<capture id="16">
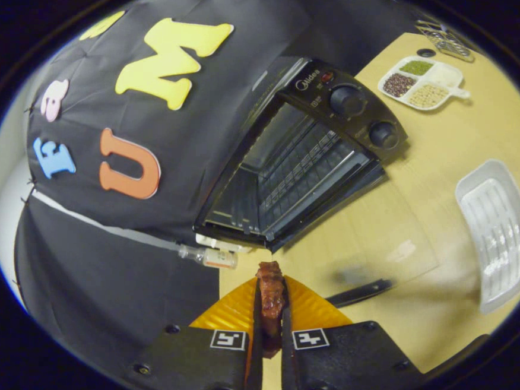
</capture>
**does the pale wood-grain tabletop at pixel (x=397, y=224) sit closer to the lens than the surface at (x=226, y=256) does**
yes

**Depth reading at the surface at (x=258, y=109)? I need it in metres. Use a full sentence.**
The camera sees the surface at (x=258, y=109) at a depth of 0.174 meters.

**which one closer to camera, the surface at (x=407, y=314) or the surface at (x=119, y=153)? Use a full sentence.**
Out of the surface at (x=407, y=314) and the surface at (x=119, y=153), closest to the camera is the surface at (x=407, y=314).

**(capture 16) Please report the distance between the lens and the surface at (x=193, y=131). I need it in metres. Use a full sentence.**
The distance between the lens and the surface at (x=193, y=131) is 0.541 meters.

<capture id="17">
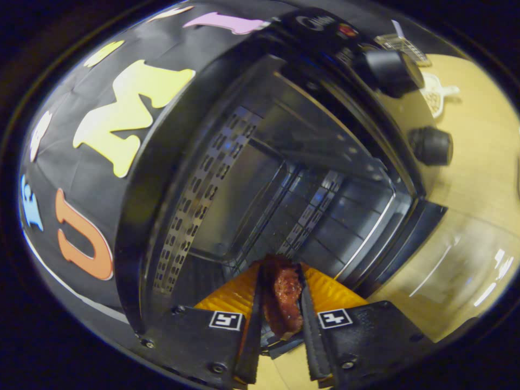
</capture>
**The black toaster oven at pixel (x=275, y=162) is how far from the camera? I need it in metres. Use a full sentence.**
Seen from the camera, the black toaster oven at pixel (x=275, y=162) lies at a depth of 0.281 meters.

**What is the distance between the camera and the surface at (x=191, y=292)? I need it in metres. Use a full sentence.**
The surface at (x=191, y=292) sits 0.188 meters from the camera.

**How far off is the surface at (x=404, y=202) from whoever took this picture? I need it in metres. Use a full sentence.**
Along the camera's viewing axis, the surface at (x=404, y=202) is 0.107 meters out.

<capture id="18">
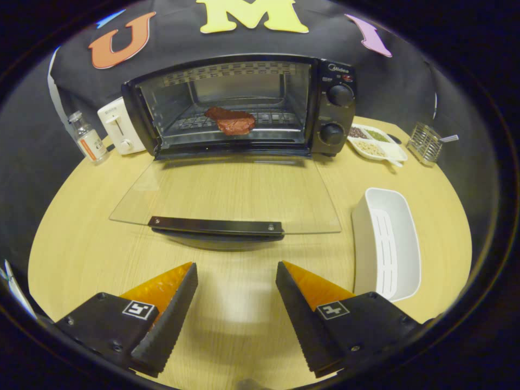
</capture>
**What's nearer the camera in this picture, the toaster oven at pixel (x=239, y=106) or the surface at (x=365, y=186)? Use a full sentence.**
The toaster oven at pixel (x=239, y=106) and the surface at (x=365, y=186) differ in depth, and the closer of them is the surface at (x=365, y=186).

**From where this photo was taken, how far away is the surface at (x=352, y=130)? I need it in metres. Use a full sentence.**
The surface at (x=352, y=130) appears at a camera distance of 0.355 meters.

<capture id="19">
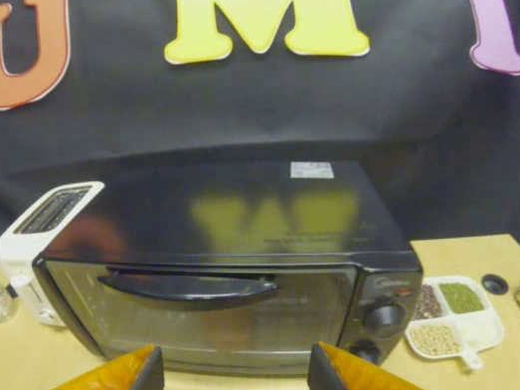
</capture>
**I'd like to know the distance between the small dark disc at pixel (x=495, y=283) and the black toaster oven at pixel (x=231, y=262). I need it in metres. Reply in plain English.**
Straight-line distance, the small dark disc at pixel (x=495, y=283) to the black toaster oven at pixel (x=231, y=262): 0.461 meters.

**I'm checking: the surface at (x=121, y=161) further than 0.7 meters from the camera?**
no

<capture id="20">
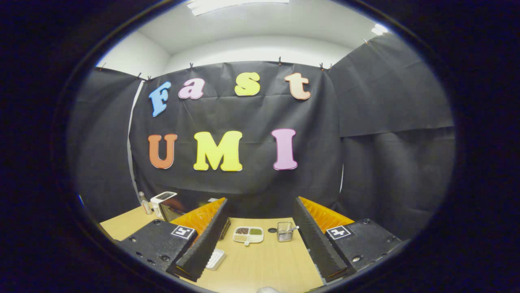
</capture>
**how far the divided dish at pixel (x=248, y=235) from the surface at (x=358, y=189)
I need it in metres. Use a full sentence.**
The Euclidean distance from the divided dish at pixel (x=248, y=235) to the surface at (x=358, y=189) measures 0.744 meters.

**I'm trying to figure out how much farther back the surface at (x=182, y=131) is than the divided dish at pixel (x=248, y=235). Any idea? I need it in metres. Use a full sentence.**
The extra depth of the surface at (x=182, y=131) over the divided dish at pixel (x=248, y=235) is 0.309 meters.

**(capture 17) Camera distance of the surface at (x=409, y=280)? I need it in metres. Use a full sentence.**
The camera sees the surface at (x=409, y=280) at a depth of 0.092 meters.

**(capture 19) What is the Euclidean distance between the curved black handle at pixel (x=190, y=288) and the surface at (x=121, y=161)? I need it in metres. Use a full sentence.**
The segment joining the curved black handle at pixel (x=190, y=288) and the surface at (x=121, y=161) has a length of 0.425 meters.

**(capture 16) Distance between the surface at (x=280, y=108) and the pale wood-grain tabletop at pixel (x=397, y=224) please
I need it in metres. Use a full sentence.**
As the crow flies, the surface at (x=280, y=108) to the pale wood-grain tabletop at pixel (x=397, y=224) is 0.211 meters.

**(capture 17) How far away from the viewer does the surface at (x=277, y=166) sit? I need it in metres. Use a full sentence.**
Looking through the camera, the surface at (x=277, y=166) is about 0.285 meters away.

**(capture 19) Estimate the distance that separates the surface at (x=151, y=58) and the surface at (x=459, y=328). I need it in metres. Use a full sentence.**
The distance of the surface at (x=151, y=58) from the surface at (x=459, y=328) is about 0.669 meters.

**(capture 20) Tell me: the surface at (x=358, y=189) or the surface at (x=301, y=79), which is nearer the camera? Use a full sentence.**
Of the two, the surface at (x=358, y=189) and the surface at (x=301, y=79), the one nearest the camera is the surface at (x=358, y=189).

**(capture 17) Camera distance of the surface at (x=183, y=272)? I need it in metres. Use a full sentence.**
The camera is separated from the surface at (x=183, y=272) by 0.223 meters.

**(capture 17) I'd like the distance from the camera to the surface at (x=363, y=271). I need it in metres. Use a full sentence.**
As far as I can tell, the surface at (x=363, y=271) is 0.110 meters from the camera.

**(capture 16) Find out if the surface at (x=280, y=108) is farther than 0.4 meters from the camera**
no

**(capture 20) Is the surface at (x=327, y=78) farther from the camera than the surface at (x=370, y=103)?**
yes

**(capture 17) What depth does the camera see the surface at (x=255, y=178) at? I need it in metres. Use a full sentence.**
In camera coordinates, the surface at (x=255, y=178) has a depth of 0.286 meters.

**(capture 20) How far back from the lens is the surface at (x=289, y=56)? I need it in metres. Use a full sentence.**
The distance between the lens and the surface at (x=289, y=56) is 0.889 meters.

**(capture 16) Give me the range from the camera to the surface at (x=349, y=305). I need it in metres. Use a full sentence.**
The distance between the lens and the surface at (x=349, y=305) is 0.202 meters.

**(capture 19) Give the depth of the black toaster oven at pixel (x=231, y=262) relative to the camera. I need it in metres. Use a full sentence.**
The black toaster oven at pixel (x=231, y=262) sits 0.220 meters from the camera.

